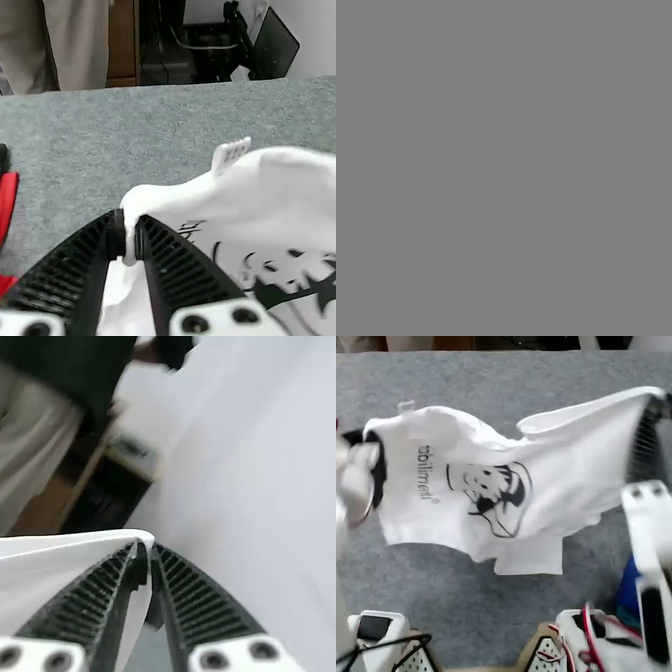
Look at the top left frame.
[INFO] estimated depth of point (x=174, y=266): 0.097m
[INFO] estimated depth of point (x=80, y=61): 0.765m
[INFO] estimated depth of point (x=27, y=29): 0.716m
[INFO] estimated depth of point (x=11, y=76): 0.808m
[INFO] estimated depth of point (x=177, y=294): 0.087m
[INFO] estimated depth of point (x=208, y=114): 0.525m
